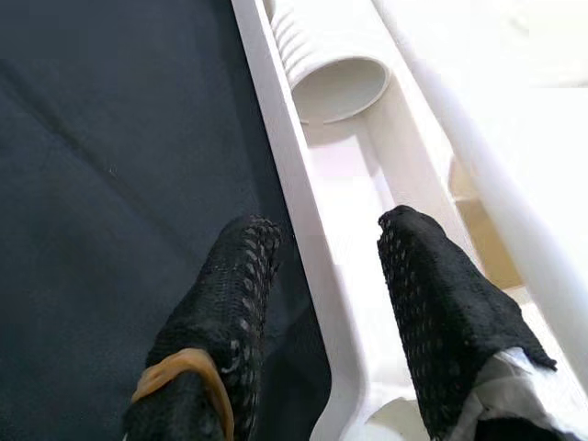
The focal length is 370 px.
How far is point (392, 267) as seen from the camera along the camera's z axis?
0.088 meters

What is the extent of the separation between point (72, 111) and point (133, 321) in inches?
3.86

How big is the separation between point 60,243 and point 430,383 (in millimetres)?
139

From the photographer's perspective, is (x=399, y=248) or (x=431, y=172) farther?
(x=431, y=172)

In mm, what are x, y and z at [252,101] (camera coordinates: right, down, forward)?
(-22, -58, 187)

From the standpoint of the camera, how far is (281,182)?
0.163m

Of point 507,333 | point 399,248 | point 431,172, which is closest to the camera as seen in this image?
point 507,333

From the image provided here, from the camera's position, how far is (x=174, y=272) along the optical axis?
148 mm

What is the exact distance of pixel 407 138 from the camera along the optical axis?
0.634ft

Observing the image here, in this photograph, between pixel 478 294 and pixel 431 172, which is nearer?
pixel 478 294

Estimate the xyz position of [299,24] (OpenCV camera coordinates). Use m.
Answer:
(0.002, -0.090, 0.173)

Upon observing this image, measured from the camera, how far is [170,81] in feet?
0.595

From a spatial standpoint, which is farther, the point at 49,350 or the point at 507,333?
the point at 49,350

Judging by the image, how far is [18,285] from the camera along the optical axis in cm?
13.2

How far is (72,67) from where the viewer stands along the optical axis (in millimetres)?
172

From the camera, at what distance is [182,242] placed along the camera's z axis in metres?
0.154

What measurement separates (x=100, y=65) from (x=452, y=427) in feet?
0.646

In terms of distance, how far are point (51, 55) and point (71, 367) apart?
139 mm

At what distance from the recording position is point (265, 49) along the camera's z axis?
164 millimetres

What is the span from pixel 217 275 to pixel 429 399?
0.144 feet

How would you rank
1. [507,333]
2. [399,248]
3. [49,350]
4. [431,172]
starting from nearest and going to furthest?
[507,333], [399,248], [49,350], [431,172]

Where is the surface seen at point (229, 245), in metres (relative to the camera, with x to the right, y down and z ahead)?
(-0.014, 0.006, 0.078)
